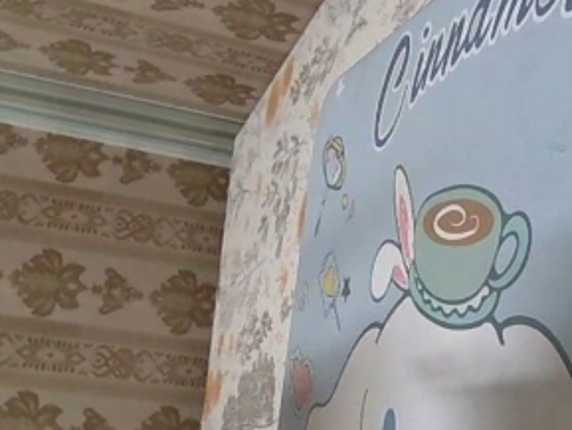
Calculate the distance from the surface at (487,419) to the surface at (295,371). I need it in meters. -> 0.218 m
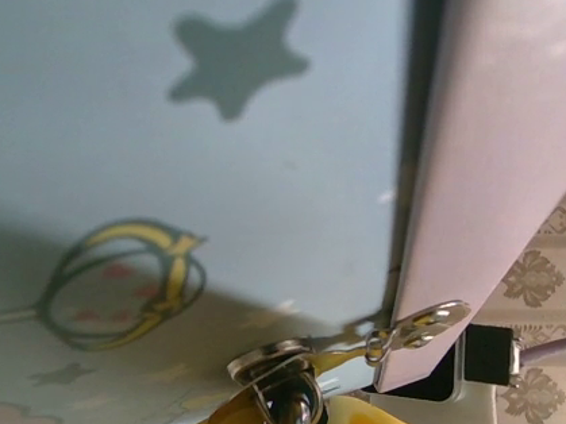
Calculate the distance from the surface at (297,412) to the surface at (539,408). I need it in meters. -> 0.655 m
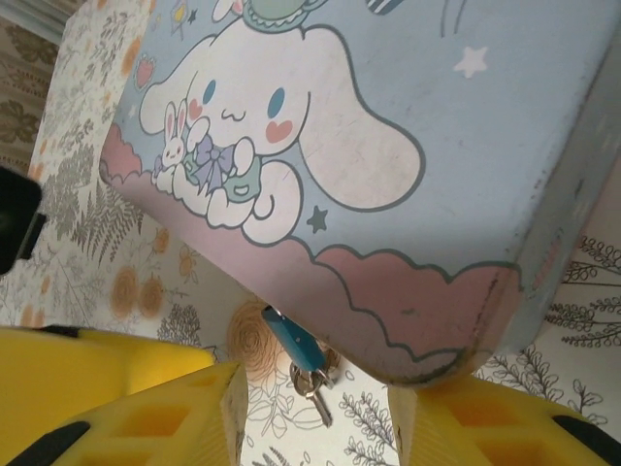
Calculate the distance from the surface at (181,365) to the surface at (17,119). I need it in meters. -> 0.663 m
